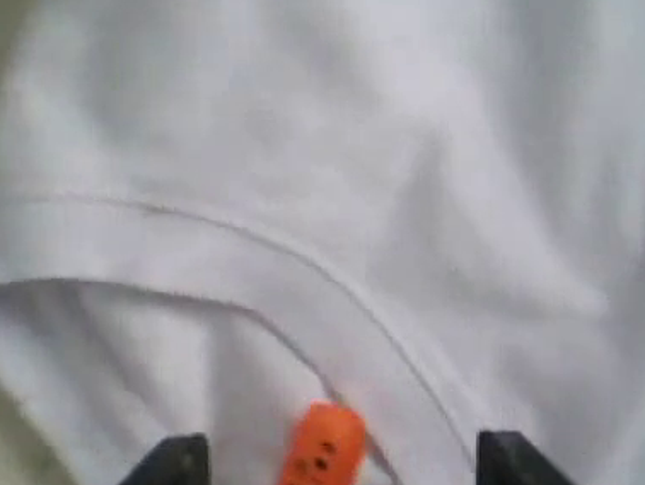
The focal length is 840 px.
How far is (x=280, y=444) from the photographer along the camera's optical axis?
0.19m

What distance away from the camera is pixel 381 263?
7.80 inches

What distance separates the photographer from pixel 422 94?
0.19 m

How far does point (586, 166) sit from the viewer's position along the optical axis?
20.4cm

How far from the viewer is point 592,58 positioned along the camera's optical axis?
0.20m

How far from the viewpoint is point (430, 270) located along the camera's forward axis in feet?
0.66

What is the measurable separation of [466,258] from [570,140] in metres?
0.04

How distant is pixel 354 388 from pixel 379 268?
2.9cm

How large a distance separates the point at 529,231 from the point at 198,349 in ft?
0.28

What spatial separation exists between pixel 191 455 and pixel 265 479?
92mm

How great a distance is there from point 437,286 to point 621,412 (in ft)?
0.19

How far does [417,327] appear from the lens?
0.659 ft

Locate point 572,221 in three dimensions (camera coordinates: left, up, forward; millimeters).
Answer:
(-61, 5, 206)

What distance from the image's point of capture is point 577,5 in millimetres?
199

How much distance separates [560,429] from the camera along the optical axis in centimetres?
20.8

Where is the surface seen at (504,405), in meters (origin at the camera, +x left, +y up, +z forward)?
(-0.045, -0.041, 0.207)

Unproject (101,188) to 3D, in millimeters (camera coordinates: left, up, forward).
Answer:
(46, 11, 177)

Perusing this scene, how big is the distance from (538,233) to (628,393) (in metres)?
0.05
